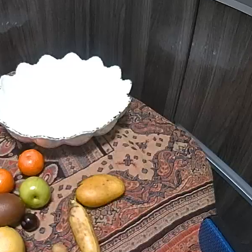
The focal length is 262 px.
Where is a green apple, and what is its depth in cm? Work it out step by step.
Pixel: (34, 192)
Endpoints: (25, 178), (44, 206)
Span in pixels = sqrt((44 - 25)^2 + (206 - 178)^2) = 34 px
Actual span ≈ 5.0 cm
Depth = focal length * actual span / span in pixels = 262 * 5.0 / 34 = 38.5 cm
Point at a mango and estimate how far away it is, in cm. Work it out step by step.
Pixel: (100, 189)
Endpoints: (75, 198), (123, 182)
Span in pixels = sqrt((123 - 75)^2 + (198 - 182)^2) = 51 px
Actual span ≈ 7.9 cm
Depth = focal length * actual span / span in pixels = 262 * 7.9 / 51 = 40.6 cm
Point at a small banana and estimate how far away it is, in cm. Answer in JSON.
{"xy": [84, 233], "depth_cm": 34.3}
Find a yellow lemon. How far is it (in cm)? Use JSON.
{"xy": [8, 249], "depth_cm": 30.3}
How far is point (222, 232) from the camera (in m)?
0.090
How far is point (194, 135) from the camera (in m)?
0.574
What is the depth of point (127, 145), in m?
0.483
